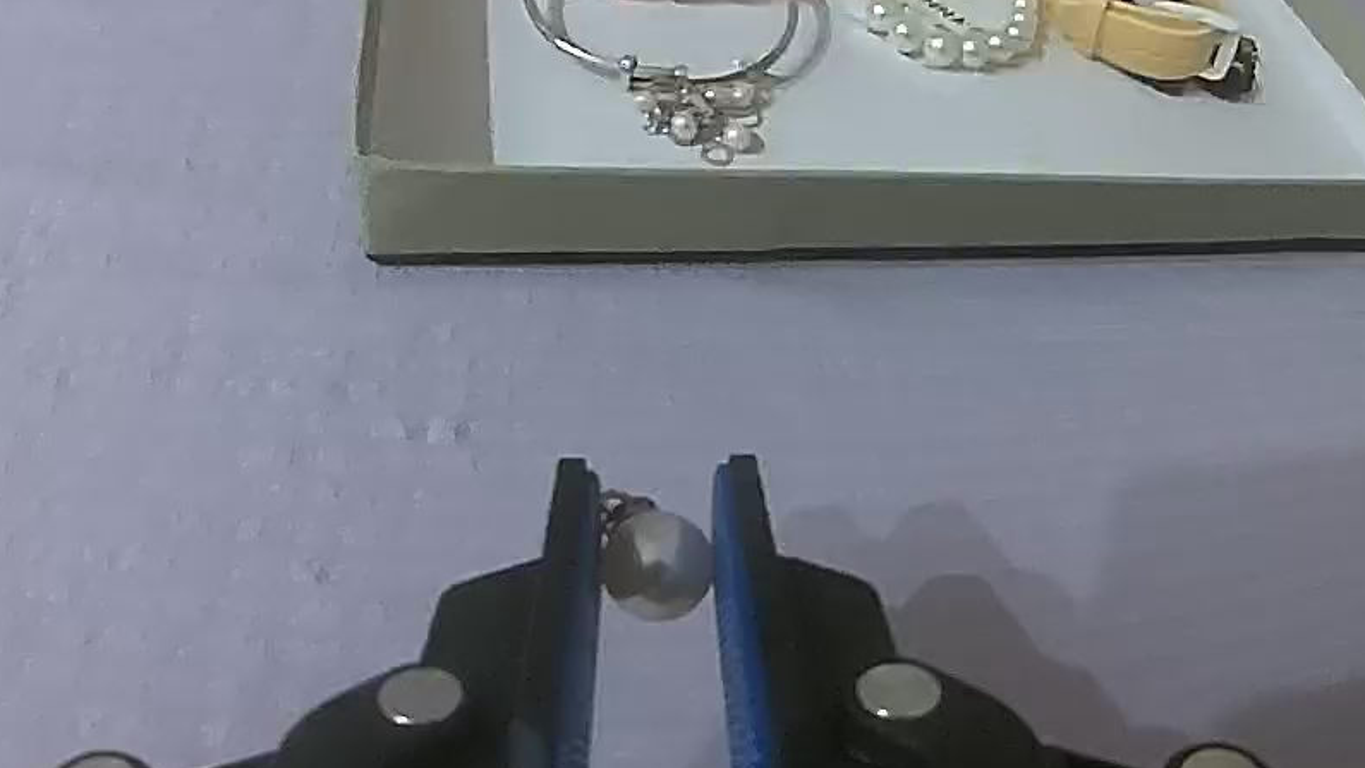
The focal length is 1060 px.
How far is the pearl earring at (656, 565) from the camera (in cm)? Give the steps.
Physical span ≈ 1.4 cm
Edge pixels: (655, 621), (658, 506)
Apparent span = √((658 - 655)² + (621 - 506)²) = 115 px
Distance from the camera = focal length · physical span / apparent span = 1060 · 1.4 / 115 = 12.9 cm
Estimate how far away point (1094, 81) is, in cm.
27.9
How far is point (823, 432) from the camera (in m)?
0.189
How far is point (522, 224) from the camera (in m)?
0.196
